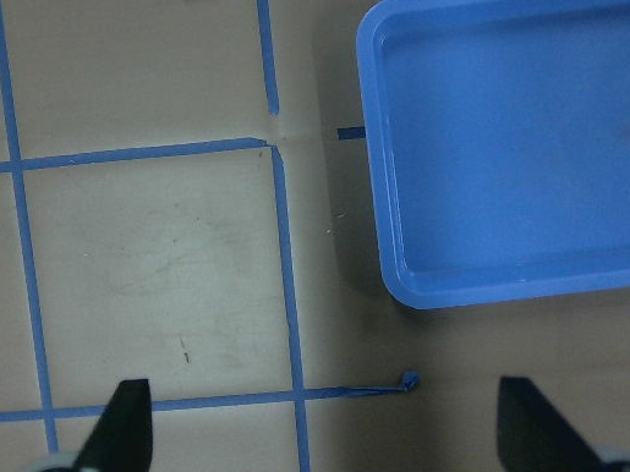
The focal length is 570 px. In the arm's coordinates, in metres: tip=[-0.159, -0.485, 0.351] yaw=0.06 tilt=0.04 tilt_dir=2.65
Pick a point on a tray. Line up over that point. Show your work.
Tray: pixel (518, 95)
Going straight down, the gripper lands at: (311, 210)
Error right in the image ≈ 0.183 m
Error up in the image ≈ 0.102 m
Image right, in the arm's axes = (cos(yaw), sin(yaw)) = (cos(0.06), sin(0.06)) = (0.998, 0.060)
Image up, in the arm's axes = (-sin(yaw), cos(yaw)) = (-0.060, 0.998)
Move = error right × image right + error up × image up = 0.183 × (0.998, 0.060) + 0.102 × (-0.060, 0.998) = (0.177, 0.113) m
New position = tip + move = (-0.159, -0.485) + (0.177, 0.113) = (0.018, -0.372) m
Length of the move = √(0.177² + 0.113²) = 0.210 m
Already lined up (within 0.02 m)? 0.210 ≥ 0.02, so no
